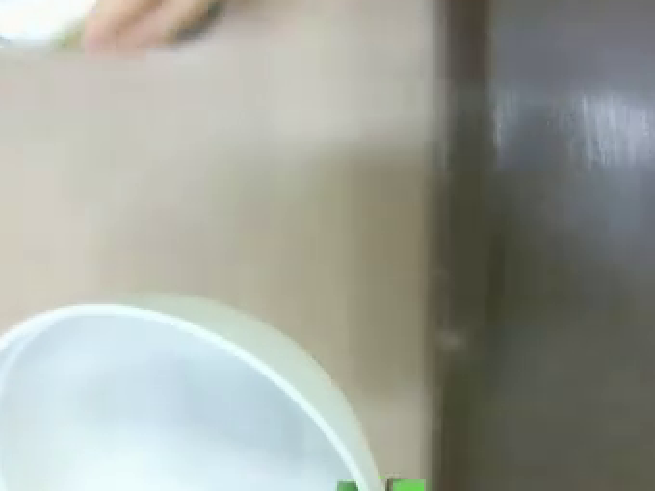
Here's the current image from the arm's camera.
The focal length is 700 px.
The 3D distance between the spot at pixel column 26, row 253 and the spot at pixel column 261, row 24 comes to 6.4 inches.
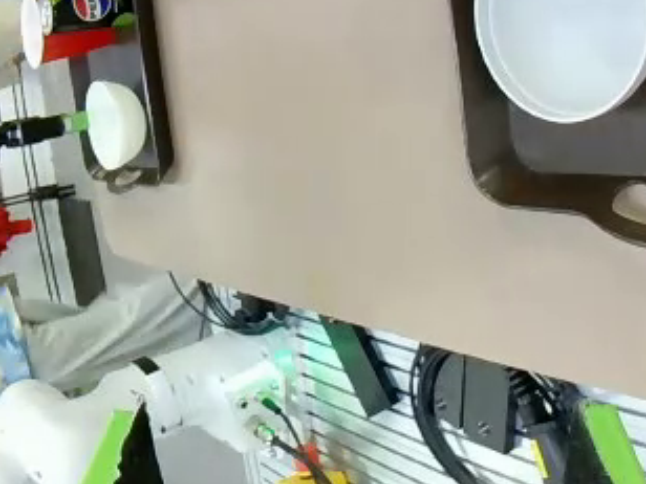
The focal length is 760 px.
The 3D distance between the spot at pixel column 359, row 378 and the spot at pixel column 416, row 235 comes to 15.2 inches.
